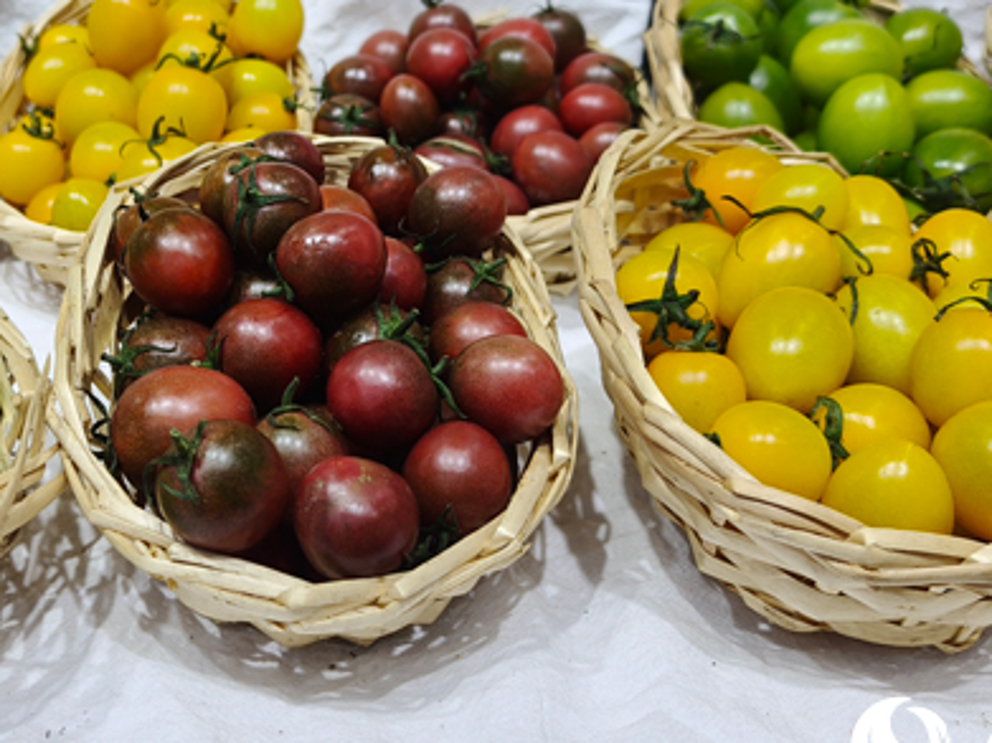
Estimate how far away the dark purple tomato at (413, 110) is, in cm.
64.7
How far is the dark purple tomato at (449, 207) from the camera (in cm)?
50.7
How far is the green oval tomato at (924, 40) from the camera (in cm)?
69.5
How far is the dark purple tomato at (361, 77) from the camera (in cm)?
67.9
